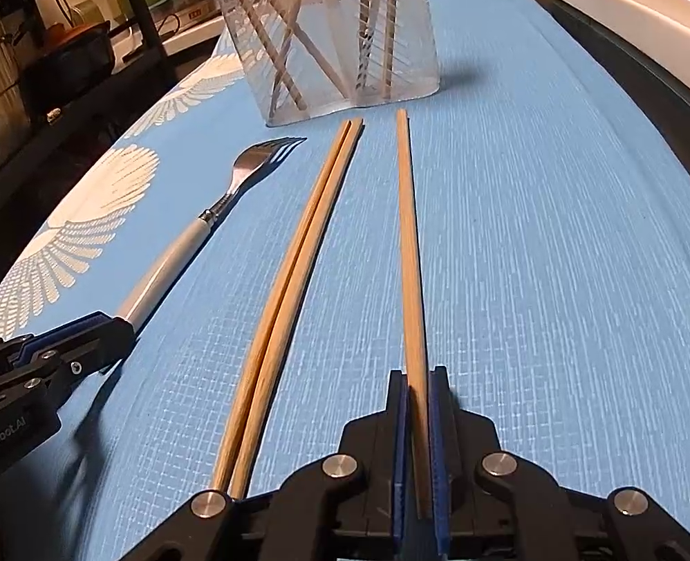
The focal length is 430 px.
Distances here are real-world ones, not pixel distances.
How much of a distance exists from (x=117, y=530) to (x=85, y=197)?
328 millimetres

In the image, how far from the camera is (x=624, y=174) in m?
0.164

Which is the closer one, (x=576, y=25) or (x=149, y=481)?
(x=149, y=481)

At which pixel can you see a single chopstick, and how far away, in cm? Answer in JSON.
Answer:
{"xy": [409, 243], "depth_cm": 17.6}

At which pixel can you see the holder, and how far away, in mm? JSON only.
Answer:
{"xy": [326, 29], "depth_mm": 263}

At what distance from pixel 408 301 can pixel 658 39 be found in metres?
0.262

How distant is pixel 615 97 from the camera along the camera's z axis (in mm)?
219

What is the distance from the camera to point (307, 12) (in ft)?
0.832

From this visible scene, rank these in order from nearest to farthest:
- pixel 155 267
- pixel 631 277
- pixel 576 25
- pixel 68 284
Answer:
pixel 631 277 → pixel 155 267 → pixel 68 284 → pixel 576 25

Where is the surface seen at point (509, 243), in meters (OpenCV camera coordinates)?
(0.065, -0.015, 0.159)

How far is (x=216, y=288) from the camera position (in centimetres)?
19.5

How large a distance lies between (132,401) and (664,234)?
0.232 meters

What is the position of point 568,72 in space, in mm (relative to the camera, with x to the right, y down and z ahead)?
(157, -154, 252)

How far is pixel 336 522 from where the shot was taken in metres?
0.069

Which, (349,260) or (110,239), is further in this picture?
(110,239)

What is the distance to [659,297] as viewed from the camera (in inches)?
4.67

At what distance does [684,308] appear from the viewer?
0.366 feet

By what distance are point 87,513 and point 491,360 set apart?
167 millimetres

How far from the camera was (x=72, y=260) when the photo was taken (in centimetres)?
27.9
